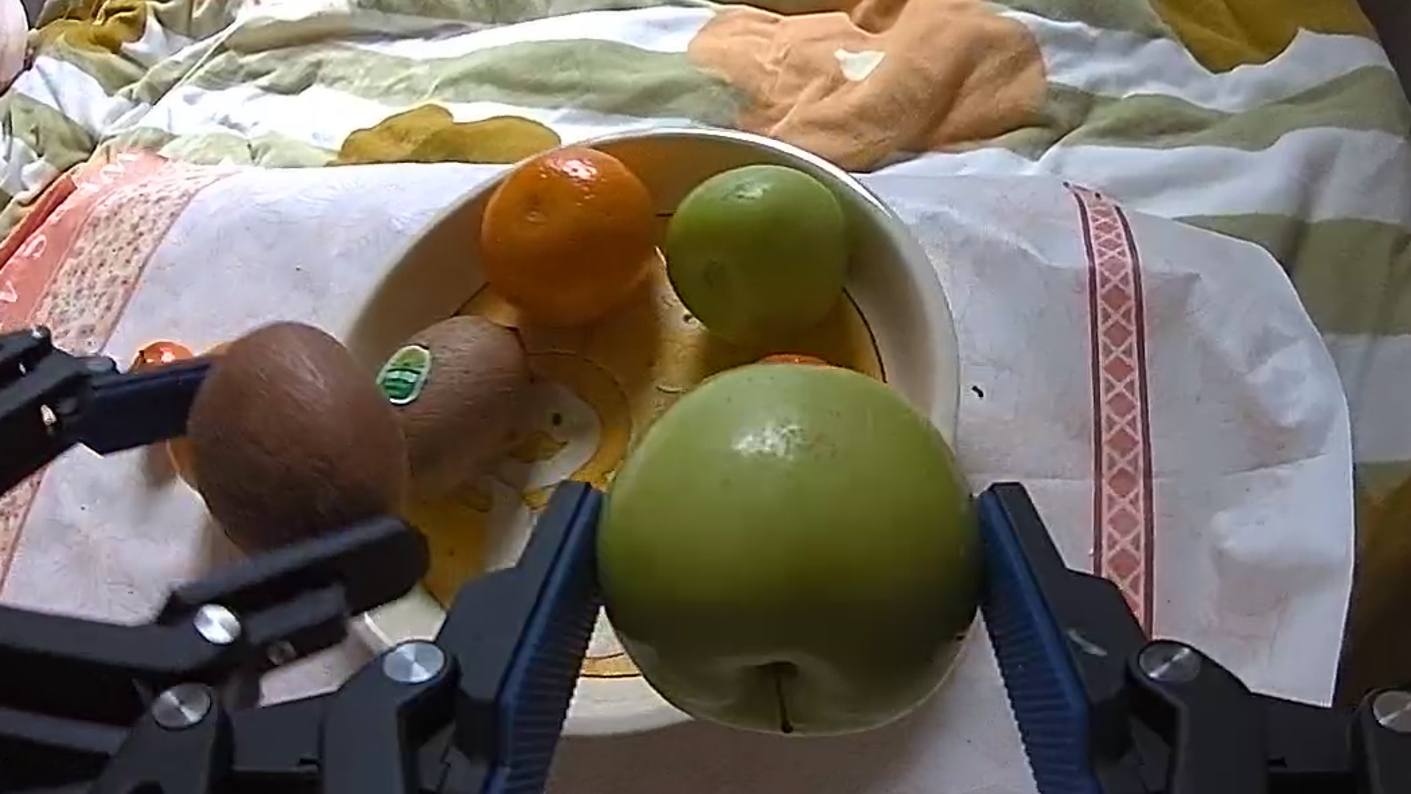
1. Going by the photo, to move the green sticker to where the green apple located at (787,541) is, would you go right or left?
[a] right
[b] left
[a] right
2. Looking at the gripper camera image, is the green apple wider than 8.6 cm?
[a] Yes
[b] No
[b] No
3. The green apple is the goal; which way does the green sticker move relative to the camera: farther or closer?
[a] closer
[b] farther
[a] closer
4. Relative to the green apple located at (787,541), where is the bowl located at (608,378) along the camera's left/right, up/down and forward/back axes?
[a] right 5.7 cm; up 0.2 cm; forward 16.6 cm
[b] left 5.7 cm; up 0.2 cm; forward 16.6 cm
[b] left 5.7 cm; up 0.2 cm; forward 16.6 cm
